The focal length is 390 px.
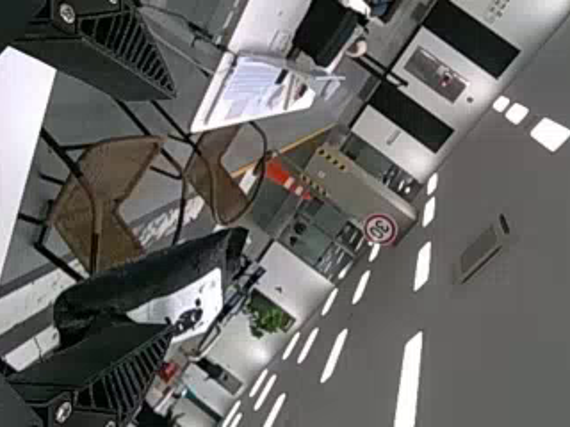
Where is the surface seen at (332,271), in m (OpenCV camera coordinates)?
(1.358, 1.645, 10.899)

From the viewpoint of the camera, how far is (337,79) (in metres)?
1.50

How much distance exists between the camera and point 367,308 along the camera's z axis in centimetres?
670.7

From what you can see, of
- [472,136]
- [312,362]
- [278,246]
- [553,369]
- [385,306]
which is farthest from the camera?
[278,246]

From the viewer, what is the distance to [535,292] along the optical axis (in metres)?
2.68

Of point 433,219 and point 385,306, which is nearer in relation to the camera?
point 385,306

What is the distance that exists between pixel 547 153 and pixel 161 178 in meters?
4.08

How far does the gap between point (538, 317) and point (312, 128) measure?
5071mm

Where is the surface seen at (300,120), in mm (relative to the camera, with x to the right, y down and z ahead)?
(240, -1420, 5846)

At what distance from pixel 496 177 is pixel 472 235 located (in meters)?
1.22

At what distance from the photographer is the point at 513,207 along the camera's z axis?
3.98 meters

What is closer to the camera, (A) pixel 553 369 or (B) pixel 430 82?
(A) pixel 553 369

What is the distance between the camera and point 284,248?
436.30 inches

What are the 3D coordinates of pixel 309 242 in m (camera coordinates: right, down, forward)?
(0.707, 0.838, 11.006)

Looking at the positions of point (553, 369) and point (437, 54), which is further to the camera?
point (437, 54)

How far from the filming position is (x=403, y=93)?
9440mm

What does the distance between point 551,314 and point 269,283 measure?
9.03 metres

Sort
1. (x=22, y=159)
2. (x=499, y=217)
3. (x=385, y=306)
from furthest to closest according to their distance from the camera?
(x=385, y=306)
(x=499, y=217)
(x=22, y=159)

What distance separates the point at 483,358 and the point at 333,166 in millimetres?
5780

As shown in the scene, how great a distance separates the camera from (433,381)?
3.20 meters

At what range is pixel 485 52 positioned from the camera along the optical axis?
27.896ft

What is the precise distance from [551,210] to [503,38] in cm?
694.6

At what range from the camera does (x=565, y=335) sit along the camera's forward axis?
2.14 m
